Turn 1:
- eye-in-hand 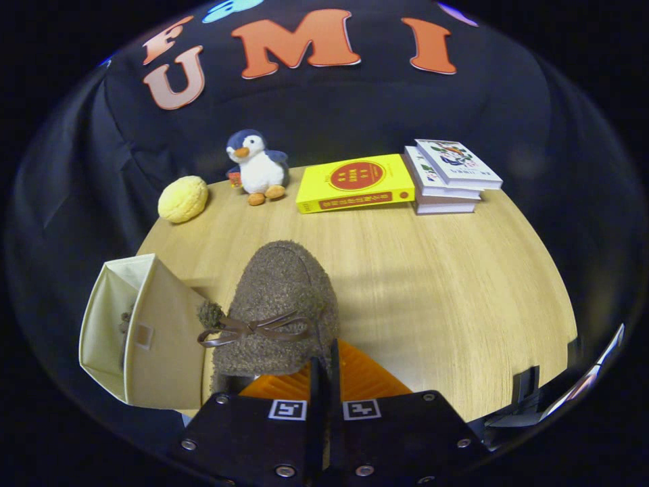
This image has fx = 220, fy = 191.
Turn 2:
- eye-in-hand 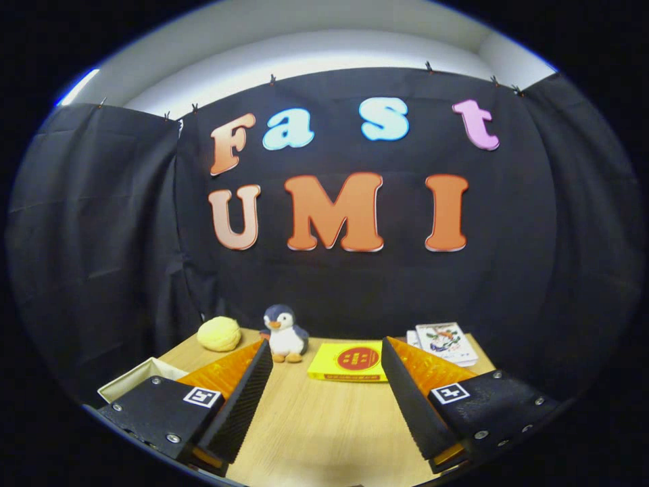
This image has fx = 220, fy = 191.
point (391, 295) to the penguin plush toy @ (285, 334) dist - 0.41 m
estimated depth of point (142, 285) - 0.86 m
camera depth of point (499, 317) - 0.64 m
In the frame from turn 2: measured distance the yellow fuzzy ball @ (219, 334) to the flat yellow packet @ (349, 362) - 0.45 m
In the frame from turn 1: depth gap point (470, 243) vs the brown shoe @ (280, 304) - 0.25 m
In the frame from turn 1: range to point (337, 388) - 0.08 m
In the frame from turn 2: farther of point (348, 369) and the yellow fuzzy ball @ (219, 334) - the yellow fuzzy ball @ (219, 334)
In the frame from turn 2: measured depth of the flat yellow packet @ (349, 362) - 0.55 m
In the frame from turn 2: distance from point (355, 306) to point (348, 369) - 0.33 m
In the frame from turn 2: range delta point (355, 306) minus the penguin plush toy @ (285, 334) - 0.16 m
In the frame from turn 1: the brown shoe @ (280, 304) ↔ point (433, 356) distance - 0.27 m
